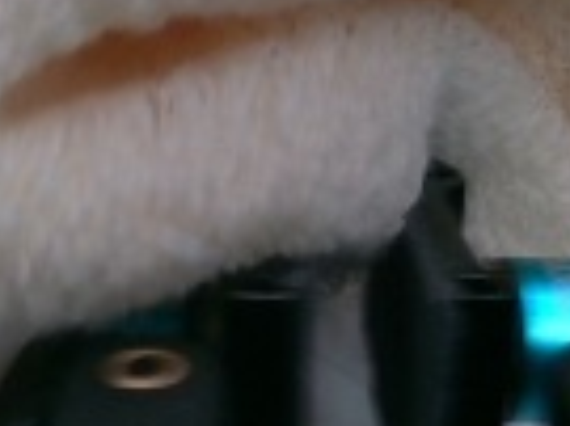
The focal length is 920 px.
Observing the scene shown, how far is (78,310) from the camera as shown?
0.249 ft

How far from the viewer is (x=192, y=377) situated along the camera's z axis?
7.2 centimetres

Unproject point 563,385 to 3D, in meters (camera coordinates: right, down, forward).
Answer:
(0.022, 0.013, 0.073)

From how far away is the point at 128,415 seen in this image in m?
0.067

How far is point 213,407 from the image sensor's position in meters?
0.068

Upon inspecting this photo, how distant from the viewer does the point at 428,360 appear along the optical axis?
0.080 m

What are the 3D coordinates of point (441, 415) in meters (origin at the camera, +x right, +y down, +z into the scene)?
(0.013, 0.018, 0.081)

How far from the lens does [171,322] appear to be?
80mm

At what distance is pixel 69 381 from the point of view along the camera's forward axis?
0.232 ft

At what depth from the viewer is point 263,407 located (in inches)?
3.21

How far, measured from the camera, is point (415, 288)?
0.083m
